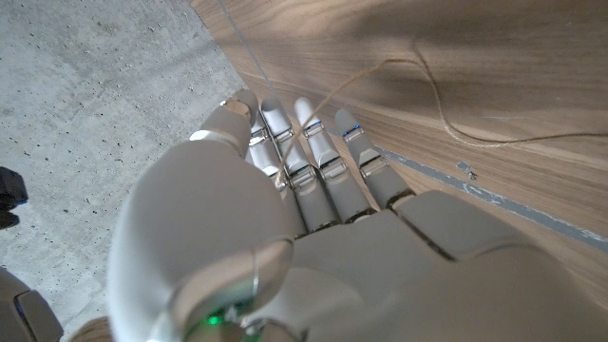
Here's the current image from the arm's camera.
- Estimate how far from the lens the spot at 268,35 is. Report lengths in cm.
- 33.9 cm
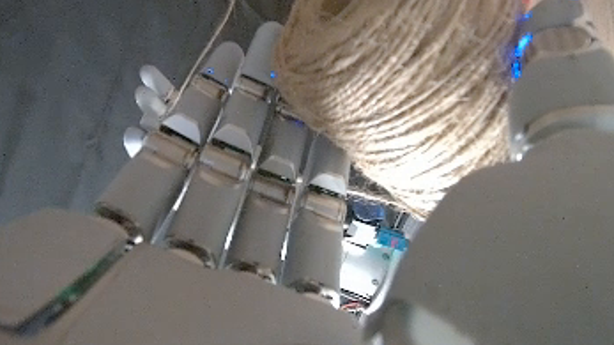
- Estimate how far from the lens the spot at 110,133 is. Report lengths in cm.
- 56.0 cm
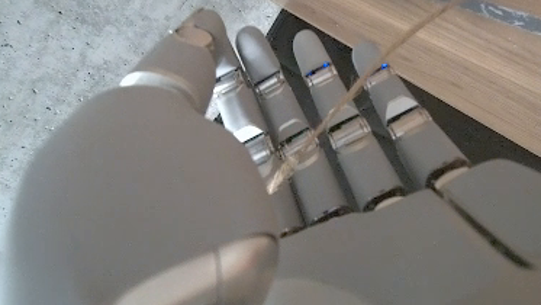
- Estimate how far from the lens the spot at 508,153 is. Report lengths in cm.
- 42.4 cm
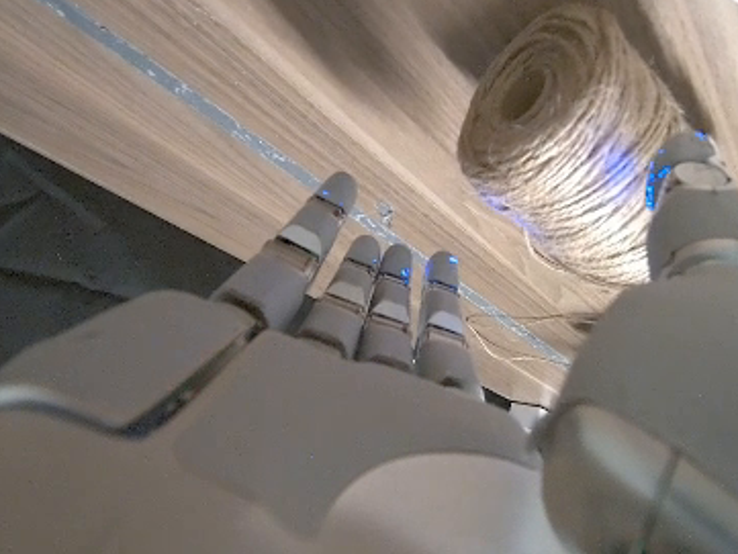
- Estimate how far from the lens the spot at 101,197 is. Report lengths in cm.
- 49.2 cm
